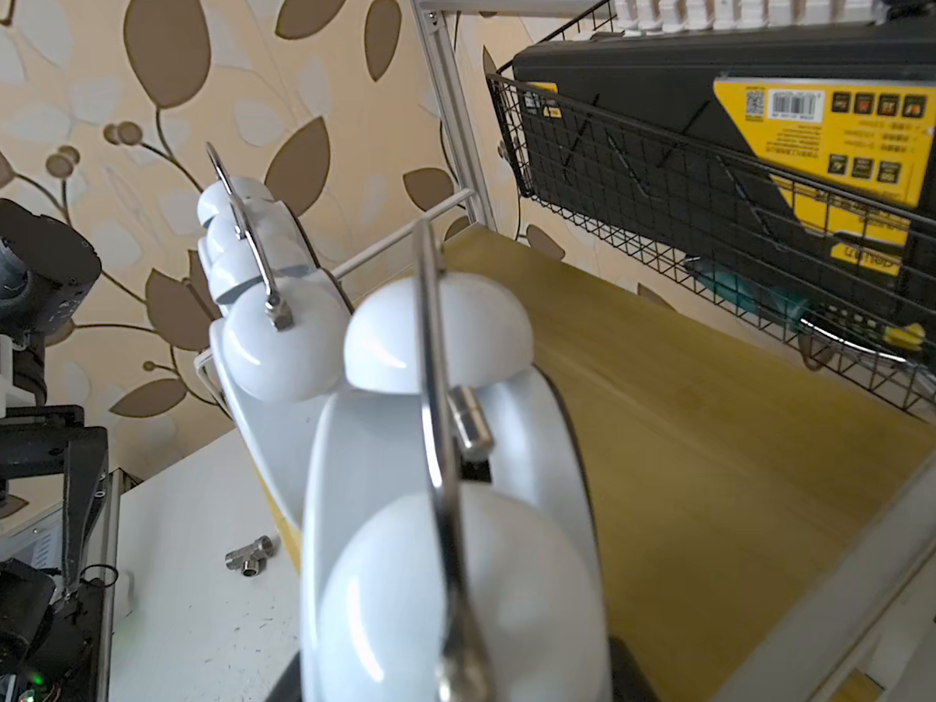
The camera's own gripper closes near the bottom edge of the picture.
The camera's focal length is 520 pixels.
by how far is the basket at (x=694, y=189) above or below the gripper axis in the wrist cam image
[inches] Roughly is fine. Roughly 2 inches up.
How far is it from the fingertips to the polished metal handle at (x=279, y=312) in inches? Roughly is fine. 4 inches, roughly.
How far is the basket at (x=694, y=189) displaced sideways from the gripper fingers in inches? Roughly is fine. Should be 4 inches right.
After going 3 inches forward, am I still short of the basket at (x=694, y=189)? Yes
